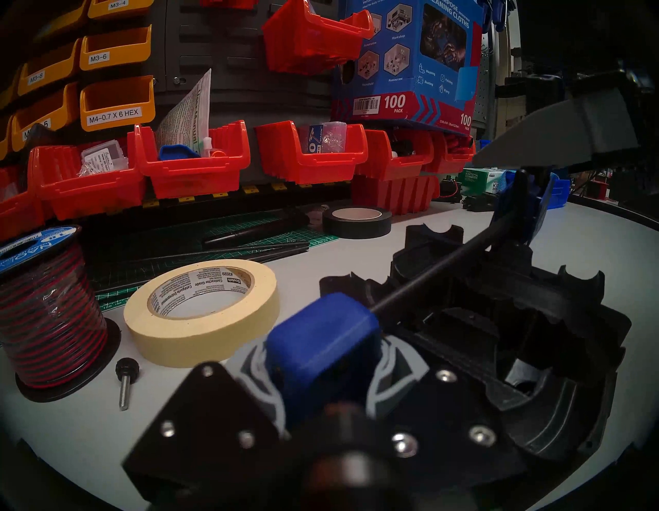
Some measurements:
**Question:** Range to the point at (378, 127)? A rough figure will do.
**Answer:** 0.40 m, roughly.

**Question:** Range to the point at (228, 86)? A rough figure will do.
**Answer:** 0.36 m, roughly.

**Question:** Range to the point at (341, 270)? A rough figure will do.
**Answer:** 0.27 m, roughly.

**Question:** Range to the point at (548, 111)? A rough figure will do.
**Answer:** 0.09 m, roughly.

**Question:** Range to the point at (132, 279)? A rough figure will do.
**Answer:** 0.24 m, roughly.

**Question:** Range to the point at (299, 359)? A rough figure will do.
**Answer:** 0.08 m, roughly.

